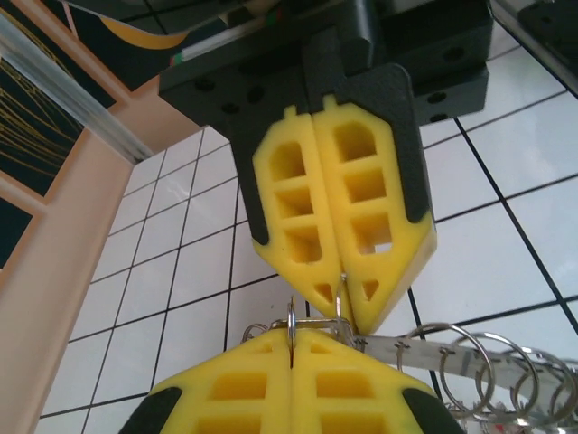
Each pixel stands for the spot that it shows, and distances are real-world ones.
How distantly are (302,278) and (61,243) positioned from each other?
25.64 inches

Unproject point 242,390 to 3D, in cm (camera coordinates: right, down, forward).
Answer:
(-0.9, 3.5, 7.2)

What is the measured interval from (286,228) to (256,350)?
35 millimetres

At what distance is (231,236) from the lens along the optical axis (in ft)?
1.566

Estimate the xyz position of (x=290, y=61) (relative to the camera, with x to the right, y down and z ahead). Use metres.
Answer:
(0.001, -0.046, 0.104)

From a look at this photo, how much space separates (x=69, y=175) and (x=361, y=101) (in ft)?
2.410

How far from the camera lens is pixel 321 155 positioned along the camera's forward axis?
0.097 metres

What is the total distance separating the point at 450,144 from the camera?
381mm

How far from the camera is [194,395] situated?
0.204 ft

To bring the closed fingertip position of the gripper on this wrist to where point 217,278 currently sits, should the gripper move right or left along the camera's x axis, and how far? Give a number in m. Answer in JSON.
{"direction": "left", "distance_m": 0.088}

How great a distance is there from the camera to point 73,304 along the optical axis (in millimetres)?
579

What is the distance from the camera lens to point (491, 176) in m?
0.335

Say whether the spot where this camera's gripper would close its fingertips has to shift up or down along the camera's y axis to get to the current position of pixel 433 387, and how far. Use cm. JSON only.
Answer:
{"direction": "down", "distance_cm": 9.0}

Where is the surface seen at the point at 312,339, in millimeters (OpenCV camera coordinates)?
(6, 29, 86)

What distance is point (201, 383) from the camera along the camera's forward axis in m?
0.066

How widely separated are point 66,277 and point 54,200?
5.59 inches

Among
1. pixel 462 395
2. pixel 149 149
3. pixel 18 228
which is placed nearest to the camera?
pixel 462 395

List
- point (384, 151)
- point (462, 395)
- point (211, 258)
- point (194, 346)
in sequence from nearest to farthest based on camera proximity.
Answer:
point (384, 151) → point (462, 395) → point (194, 346) → point (211, 258)

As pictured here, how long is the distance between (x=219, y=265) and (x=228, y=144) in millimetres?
255

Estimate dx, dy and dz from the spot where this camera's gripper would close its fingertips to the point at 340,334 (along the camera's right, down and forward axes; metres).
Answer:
(0.013, -0.004, 0.000)

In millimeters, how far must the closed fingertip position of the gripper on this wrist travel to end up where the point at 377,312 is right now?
25

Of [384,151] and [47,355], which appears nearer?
[384,151]

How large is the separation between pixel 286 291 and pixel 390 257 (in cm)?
29.5

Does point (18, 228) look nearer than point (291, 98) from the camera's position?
No

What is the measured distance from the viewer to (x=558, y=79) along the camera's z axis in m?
0.362

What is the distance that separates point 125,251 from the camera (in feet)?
1.946

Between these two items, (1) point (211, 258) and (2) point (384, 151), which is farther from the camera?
(1) point (211, 258)
